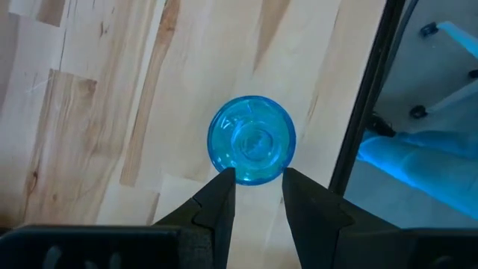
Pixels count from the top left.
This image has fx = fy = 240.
Before I do anything, I need to know how wide the teal vase located at (251, 140) is. (Unit: centimetres)

6.7 cm.

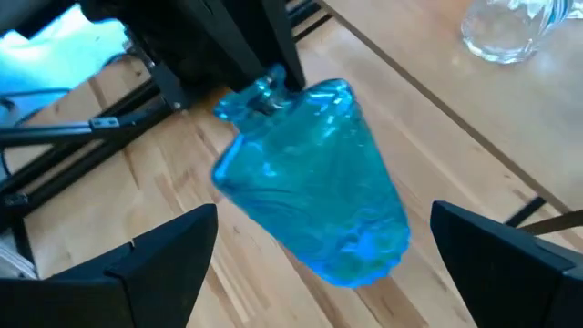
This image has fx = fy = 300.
Before I do anything, I need to know how wide the blue vase located at (313, 182) is. (Unit: centimetres)

5.6 cm.

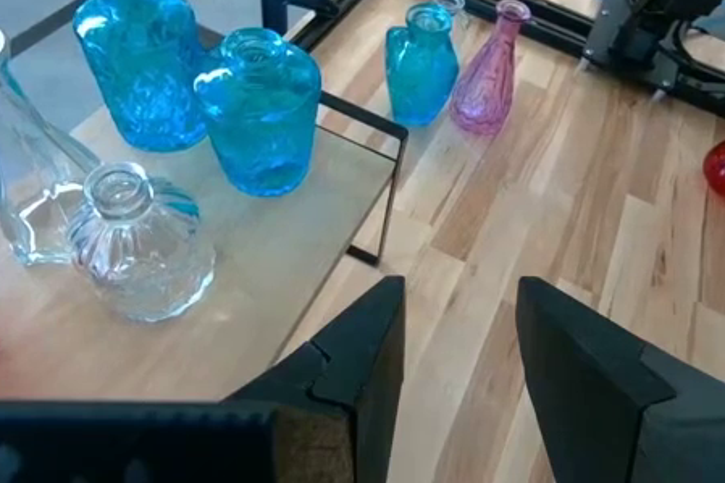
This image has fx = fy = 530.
Before I do anything, I need to know how wide the small teal vase located at (422, 63) is. (Unit: centimetres)

7.2 cm.

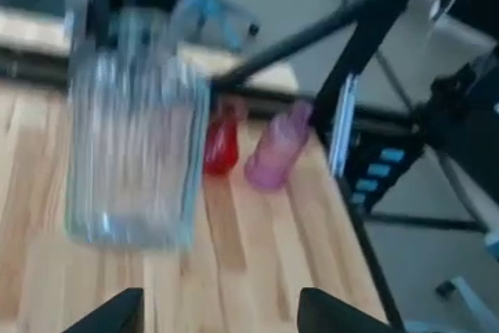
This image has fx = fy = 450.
Before I do anything, I need to know how wide the vase located at (133, 152) is. (Unit: centimetres)

5.7 cm.

